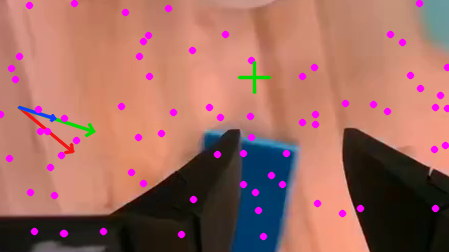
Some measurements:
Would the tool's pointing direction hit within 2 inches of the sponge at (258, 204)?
No.
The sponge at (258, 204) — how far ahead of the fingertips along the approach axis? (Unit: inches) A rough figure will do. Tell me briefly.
3 inches more.
